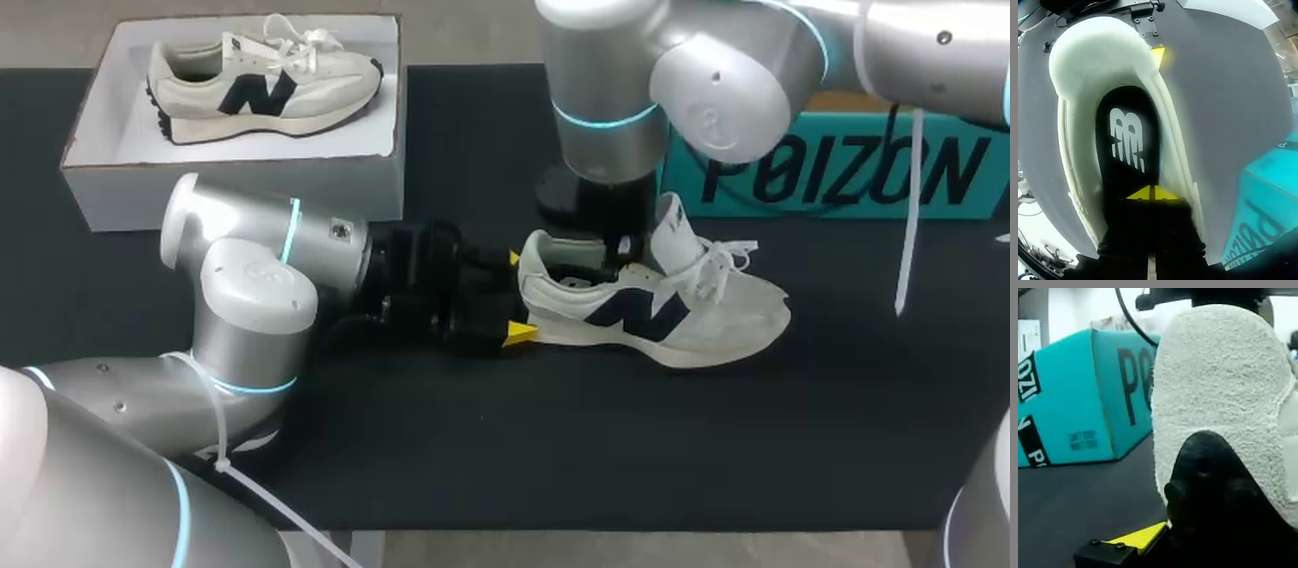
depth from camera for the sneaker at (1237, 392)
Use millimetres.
78 mm
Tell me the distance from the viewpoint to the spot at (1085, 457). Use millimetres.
312 mm
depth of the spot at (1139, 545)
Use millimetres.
87 mm
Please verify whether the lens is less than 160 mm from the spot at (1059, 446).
No
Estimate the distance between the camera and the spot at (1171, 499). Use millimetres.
83 mm
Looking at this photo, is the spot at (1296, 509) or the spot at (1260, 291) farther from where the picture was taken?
The spot at (1260, 291)
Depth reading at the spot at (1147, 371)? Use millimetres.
392 mm
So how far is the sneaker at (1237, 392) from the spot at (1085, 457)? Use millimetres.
269 mm
